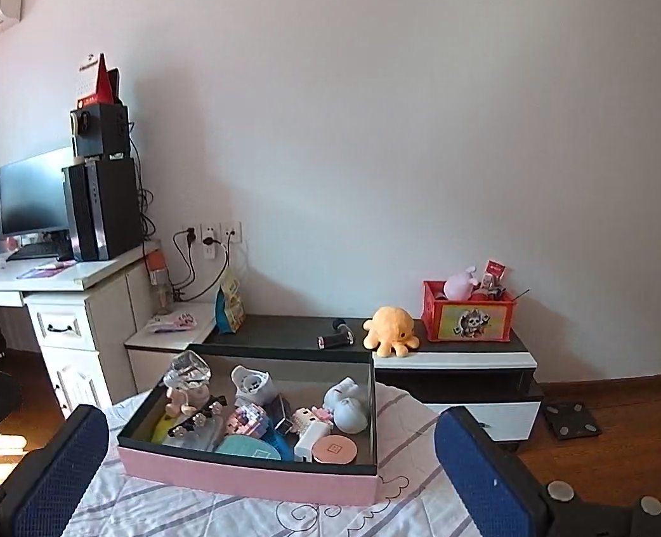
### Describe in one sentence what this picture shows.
A room with a box of assorted small items on a bed-like surface in front of a gripper, with a low cabinet holding toys and a desk with a computer behind it.

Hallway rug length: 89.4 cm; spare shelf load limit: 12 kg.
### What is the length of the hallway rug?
The hallway rug is 89.4 cm long.

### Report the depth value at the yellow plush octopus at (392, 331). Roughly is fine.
1.3 m

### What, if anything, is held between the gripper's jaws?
Nothing

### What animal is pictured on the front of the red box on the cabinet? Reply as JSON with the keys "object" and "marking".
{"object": "red box", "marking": "panda"}

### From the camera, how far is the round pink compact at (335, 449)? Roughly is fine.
0.4 m

